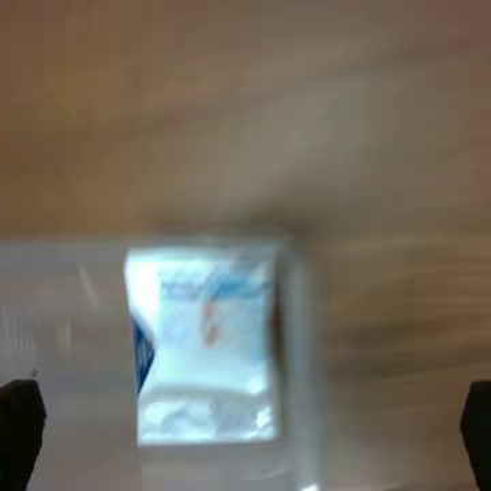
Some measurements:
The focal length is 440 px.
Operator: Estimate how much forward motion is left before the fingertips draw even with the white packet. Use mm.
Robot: Approx. 121mm.
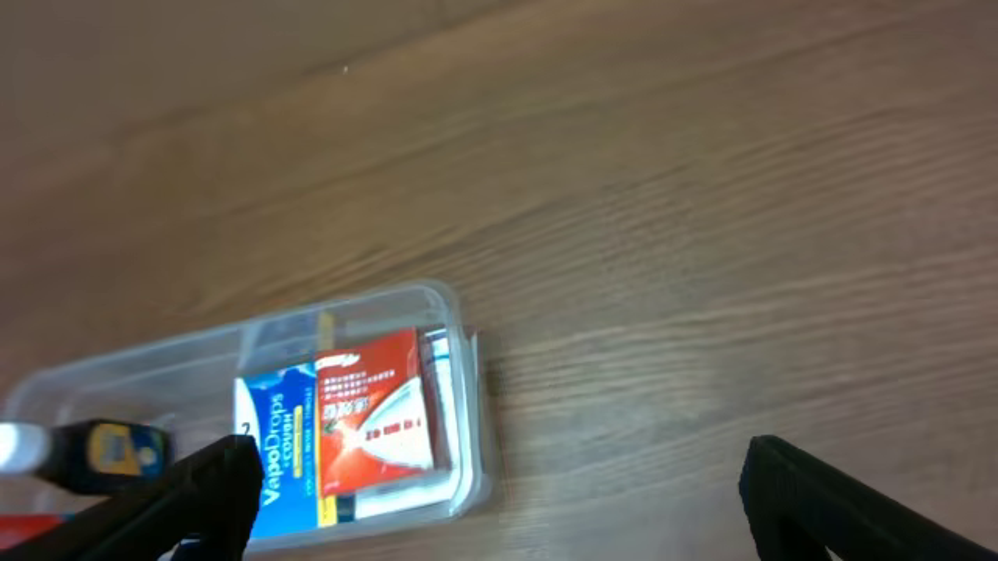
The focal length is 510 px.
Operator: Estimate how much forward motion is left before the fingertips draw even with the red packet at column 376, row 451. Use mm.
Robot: Approx. 152mm.
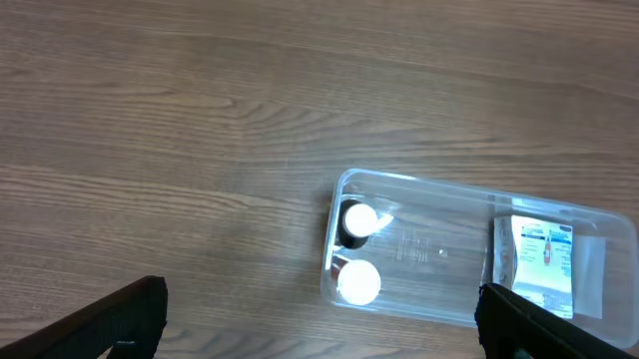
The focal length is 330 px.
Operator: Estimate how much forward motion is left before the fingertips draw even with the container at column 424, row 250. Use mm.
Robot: Approx. 258mm.
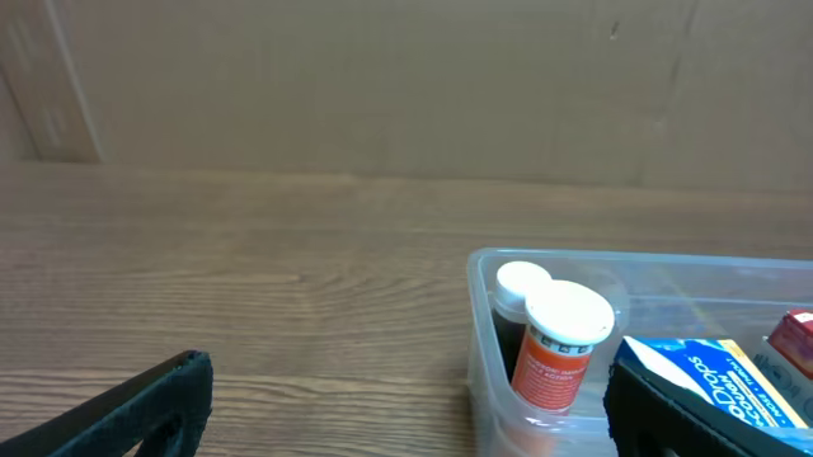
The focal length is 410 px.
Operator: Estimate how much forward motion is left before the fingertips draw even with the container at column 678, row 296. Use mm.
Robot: Approx. 163mm.
